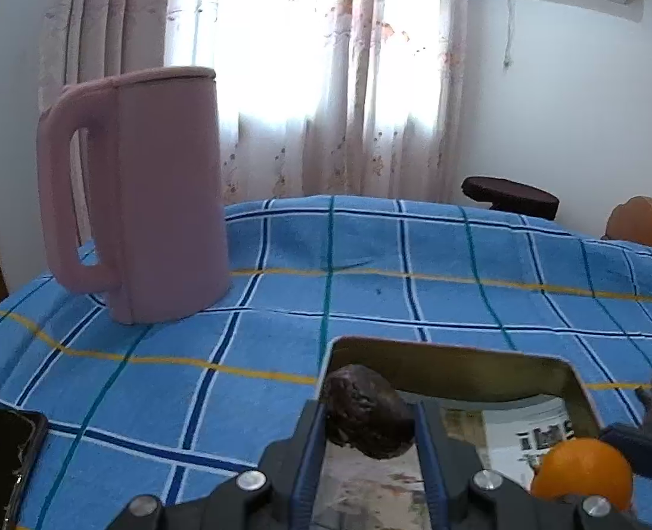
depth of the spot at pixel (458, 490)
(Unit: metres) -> about 0.066 m
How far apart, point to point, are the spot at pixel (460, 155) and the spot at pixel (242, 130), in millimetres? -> about 1839 mm
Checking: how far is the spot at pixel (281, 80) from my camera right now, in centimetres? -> about 112.7 cm
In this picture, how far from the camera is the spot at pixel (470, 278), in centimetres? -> about 36.6 cm
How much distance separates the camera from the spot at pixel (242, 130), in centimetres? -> about 112.5 cm
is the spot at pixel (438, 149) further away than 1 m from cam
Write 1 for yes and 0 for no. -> 1
